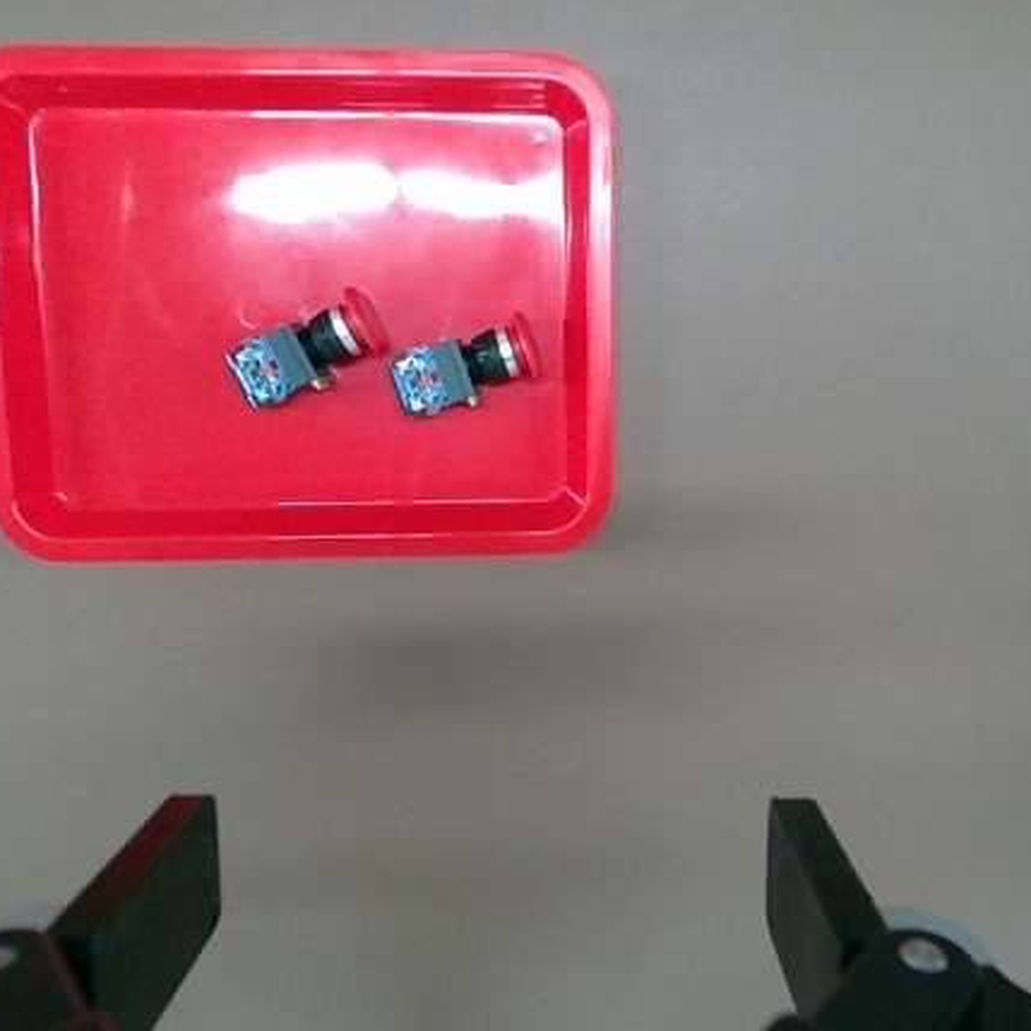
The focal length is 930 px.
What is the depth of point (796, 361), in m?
0.536
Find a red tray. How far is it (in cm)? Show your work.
Position in the image: (140, 191)
Edges: (284, 51), (284, 558)
Size in pixels = 558 - 51 = 507 px
Real size ~ 26.1 cm
Distance from the camera = focal length * real size / size in pixels = 930 * 26.1 / 507 = 47.9 cm
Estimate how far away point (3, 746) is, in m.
0.537
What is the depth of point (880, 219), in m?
0.527
